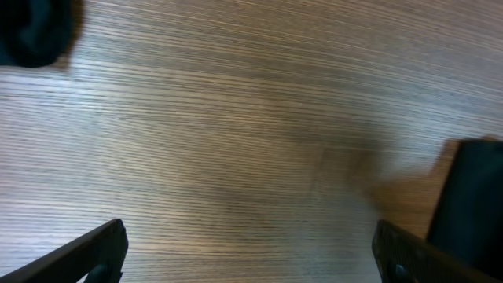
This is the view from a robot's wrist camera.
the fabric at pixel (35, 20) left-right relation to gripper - Left.
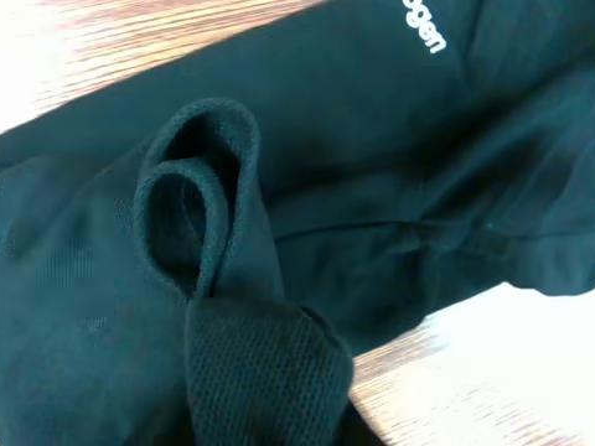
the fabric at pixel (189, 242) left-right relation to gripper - Left.
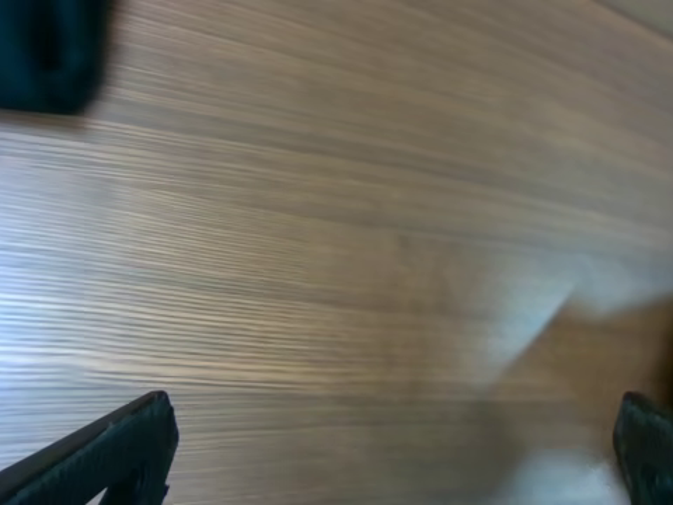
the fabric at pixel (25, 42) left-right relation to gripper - Left.
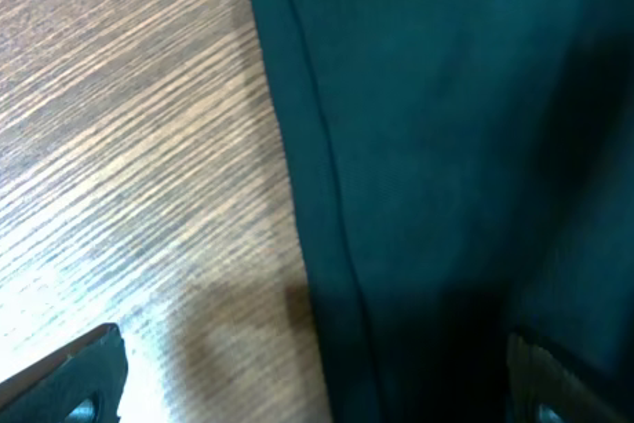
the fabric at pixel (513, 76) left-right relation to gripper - Right.
